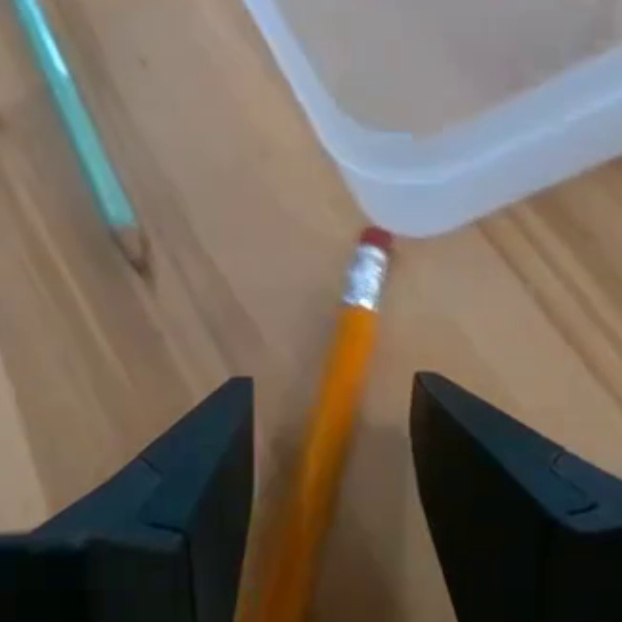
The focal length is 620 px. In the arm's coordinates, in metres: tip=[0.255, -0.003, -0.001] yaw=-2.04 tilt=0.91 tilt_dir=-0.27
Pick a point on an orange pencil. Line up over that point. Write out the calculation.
Orange pencil: pixel (340, 361)
Going straight down, the gripper lands at: (339, 423)
Error right in the picture ≈ 0.001 m
Error up in the picture ≈ 0.013 m
Picture right, in the arm's axes = (cos(yaw), sin(yaw)) = (cos(-2.04), sin(-2.04)) = (-0.452, -0.892)
Picture up, in the arm's axes = (-sin(yaw), cos(yaw)) = (0.892, -0.452)
Move = error right * picture right + error up * picture up = 0.001 * (-0.452, -0.892) + 0.013 * (0.892, -0.452) = (0.011, -0.007) m
Target = tip + move = (0.255, -0.003) + (0.011, -0.007) = (0.266, -0.010) m
Distance to move = sqrt(0.011^2 + (-0.007)^2) = 0.013 m
Lined up before the move (within 0.02 m)? 0.013 < 0.02, so yes
